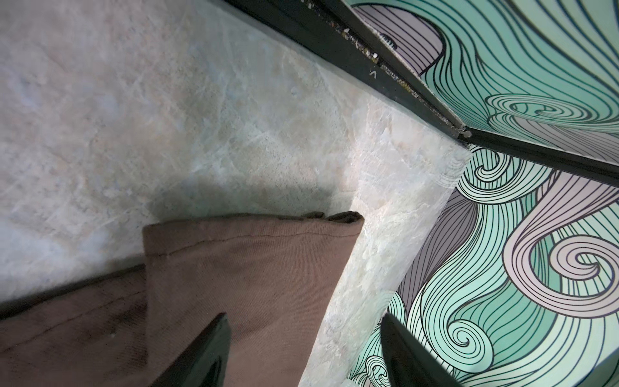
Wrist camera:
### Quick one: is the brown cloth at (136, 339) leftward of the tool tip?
Yes

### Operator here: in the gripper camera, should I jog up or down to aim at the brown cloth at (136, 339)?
Down

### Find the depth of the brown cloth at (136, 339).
12.0 cm

